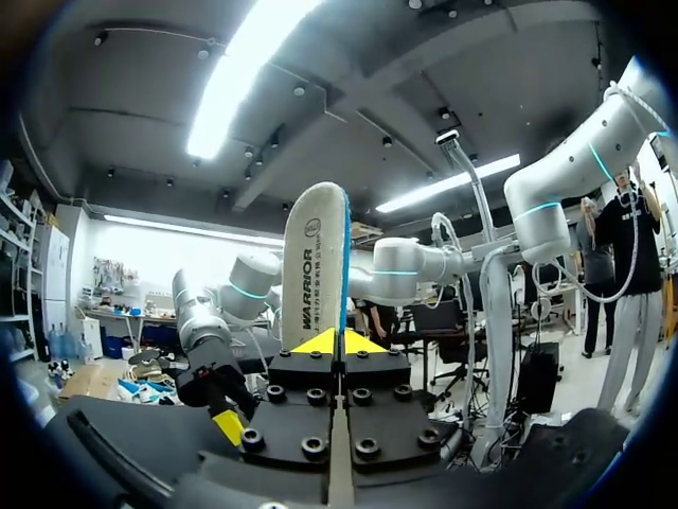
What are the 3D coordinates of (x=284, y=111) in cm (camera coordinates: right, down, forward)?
(-76.2, -184.8, 254.0)

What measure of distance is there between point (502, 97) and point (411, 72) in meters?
1.688

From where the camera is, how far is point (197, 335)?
0.924ft

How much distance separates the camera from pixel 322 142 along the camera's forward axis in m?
3.272

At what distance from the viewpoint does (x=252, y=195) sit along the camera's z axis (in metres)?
3.907

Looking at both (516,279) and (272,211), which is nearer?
(516,279)

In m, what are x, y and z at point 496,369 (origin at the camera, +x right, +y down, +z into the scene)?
(0.609, 0.472, 0.627)

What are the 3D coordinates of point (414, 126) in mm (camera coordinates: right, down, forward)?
(1112, -1851, 2895)

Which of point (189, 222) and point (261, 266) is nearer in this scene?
point (261, 266)

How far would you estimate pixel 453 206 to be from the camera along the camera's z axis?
482.1cm

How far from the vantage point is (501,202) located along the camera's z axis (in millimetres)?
4222

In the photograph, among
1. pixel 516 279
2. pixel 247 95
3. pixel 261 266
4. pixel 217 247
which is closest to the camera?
pixel 261 266

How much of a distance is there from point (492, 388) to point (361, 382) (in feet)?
3.242

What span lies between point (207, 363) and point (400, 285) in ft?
1.564

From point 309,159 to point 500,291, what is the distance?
3.621m

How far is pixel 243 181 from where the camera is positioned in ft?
12.715

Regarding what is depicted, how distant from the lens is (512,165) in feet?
7.328

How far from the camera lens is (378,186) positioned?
4.551 metres

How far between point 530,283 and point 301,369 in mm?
1012

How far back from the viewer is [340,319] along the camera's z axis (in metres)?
0.117

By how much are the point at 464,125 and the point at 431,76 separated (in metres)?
1.091

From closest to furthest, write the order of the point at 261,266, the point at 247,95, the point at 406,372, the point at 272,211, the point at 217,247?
the point at 406,372 → the point at 261,266 → the point at 247,95 → the point at 217,247 → the point at 272,211

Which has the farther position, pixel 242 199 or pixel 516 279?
pixel 242 199
